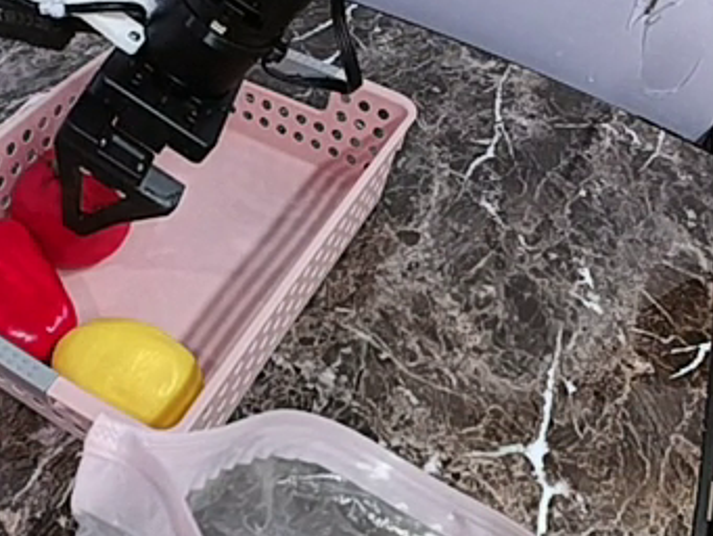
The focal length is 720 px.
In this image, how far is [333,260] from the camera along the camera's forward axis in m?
0.46

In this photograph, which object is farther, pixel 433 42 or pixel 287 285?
pixel 433 42

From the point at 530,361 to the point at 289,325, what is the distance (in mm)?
156

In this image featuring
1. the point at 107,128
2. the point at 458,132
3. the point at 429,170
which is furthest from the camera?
the point at 458,132

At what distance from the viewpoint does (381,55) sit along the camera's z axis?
659 millimetres

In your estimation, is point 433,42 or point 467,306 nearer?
point 467,306

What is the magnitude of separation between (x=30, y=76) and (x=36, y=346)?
0.32m

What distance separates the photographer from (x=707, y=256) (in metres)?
0.56

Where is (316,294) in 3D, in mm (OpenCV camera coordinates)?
(-25, 17, 461)

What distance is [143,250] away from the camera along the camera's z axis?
45.5 cm

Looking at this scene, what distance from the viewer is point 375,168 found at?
17.31 inches

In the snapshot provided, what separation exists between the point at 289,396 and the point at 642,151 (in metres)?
0.43

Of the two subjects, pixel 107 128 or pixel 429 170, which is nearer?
pixel 107 128

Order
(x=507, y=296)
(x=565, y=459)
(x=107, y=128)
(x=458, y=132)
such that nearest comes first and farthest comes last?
1. (x=107, y=128)
2. (x=565, y=459)
3. (x=507, y=296)
4. (x=458, y=132)

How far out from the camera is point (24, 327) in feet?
1.14

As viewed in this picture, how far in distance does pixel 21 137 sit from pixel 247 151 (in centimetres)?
17.5

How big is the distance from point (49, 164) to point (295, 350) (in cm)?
19.0

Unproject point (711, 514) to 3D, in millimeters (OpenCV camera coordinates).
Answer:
(223, 154, 395)

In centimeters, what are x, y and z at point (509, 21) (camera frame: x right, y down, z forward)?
(16.3, -27.2, 74.6)

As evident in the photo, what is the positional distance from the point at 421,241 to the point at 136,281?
198 mm

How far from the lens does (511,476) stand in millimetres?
395

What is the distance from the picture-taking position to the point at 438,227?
518mm

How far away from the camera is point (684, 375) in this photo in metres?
0.47
